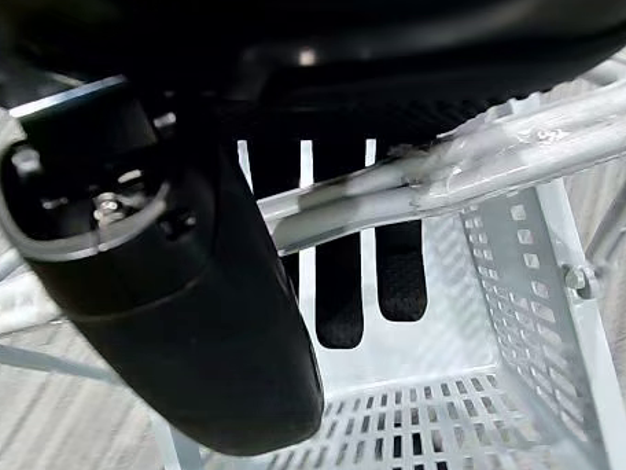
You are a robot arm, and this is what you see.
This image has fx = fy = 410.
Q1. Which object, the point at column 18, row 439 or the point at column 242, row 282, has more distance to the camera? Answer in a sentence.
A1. As for the point at column 18, row 439 and the point at column 242, row 282, the farther away is the point at column 18, row 439.

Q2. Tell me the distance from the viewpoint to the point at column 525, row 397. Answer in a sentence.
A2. The distance from the camera to the point at column 525, row 397 is 12.6 inches.

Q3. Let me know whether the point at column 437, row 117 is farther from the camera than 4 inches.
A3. nope

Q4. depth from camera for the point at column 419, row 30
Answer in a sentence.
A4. Seen from the camera, the point at column 419, row 30 lies at a depth of 2.0 inches.

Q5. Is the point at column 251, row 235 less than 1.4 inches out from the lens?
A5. nope

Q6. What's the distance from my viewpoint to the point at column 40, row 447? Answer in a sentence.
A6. In this image, the depth of the point at column 40, row 447 is roughly 27.7 inches.

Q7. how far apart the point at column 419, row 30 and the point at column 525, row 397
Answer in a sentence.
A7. The distance of the point at column 419, row 30 from the point at column 525, row 397 is about 13.7 inches.

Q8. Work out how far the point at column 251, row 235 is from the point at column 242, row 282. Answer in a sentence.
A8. A string stretched from the point at column 251, row 235 to the point at column 242, row 282 would measure 0.3 inches.

